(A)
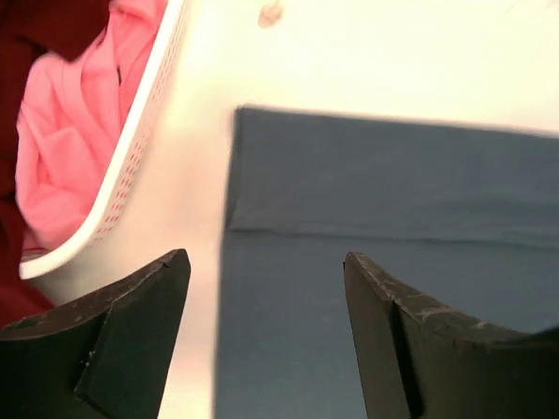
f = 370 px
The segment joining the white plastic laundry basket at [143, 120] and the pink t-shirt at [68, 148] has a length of 8.1 cm.
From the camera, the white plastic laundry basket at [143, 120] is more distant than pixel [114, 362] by 21.6 cm.
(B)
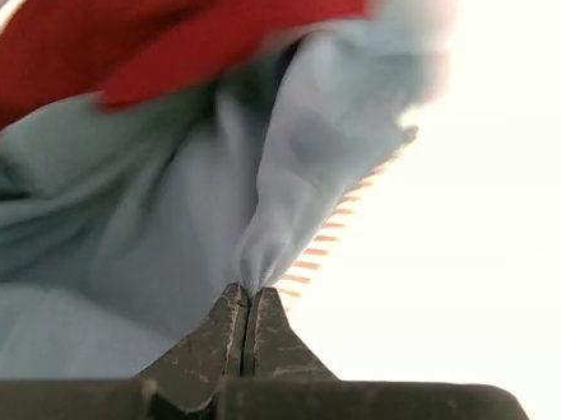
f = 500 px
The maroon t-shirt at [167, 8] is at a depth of 25.1 cm.
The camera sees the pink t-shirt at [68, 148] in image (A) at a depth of 32.5 cm.
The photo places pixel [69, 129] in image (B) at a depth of 23.4 cm.
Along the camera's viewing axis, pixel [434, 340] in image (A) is 6.3 cm out.
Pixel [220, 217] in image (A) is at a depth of 35.1 cm.
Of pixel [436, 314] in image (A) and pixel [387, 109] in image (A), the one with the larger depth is pixel [387, 109] in image (A).
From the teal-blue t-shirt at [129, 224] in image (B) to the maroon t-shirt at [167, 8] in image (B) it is 10.9 cm.
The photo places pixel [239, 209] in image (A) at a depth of 35.0 cm.
